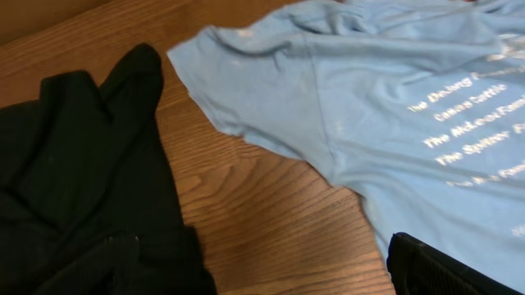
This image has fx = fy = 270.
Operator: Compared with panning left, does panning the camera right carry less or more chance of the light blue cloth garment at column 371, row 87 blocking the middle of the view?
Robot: More.
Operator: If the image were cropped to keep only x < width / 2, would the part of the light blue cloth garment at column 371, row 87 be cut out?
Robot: Yes.
